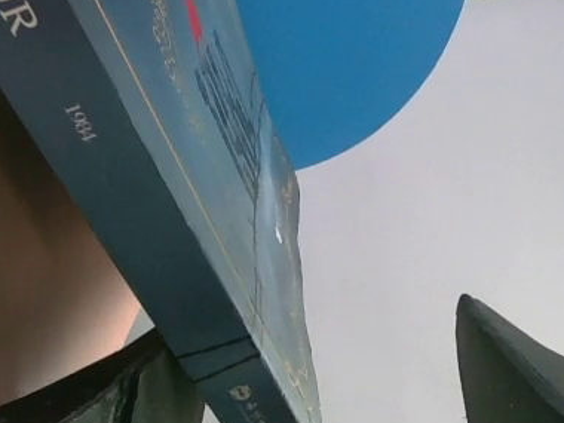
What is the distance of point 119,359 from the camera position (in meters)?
0.10

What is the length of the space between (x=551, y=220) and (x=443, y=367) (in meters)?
0.29

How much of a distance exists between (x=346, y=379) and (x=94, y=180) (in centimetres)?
89.8

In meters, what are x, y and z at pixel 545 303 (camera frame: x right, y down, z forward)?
(0.419, 0.146, 0.883)

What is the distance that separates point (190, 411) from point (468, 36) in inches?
32.43

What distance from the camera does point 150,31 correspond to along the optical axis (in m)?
0.11

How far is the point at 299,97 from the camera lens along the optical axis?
10.22 inches

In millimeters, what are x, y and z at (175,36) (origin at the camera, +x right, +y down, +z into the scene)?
(-22, -36, 124)

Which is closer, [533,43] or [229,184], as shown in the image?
[229,184]

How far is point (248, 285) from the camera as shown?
12.0cm

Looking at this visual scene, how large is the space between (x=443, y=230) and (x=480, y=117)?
179 millimetres

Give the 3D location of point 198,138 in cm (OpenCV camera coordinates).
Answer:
(-1.6, -1.4, 11.8)

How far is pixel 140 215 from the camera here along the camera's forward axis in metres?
0.10

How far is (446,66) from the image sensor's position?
84.4cm

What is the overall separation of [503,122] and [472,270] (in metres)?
0.23

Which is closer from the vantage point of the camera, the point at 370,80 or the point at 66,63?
the point at 66,63

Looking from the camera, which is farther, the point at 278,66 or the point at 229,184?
the point at 278,66

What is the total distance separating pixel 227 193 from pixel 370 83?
147 mm

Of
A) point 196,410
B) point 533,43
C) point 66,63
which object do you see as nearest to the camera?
point 66,63

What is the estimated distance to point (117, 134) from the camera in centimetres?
8.8

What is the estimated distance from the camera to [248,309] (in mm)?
114

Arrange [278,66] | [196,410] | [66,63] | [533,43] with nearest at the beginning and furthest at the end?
[66,63], [196,410], [278,66], [533,43]

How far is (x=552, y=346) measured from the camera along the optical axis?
893mm
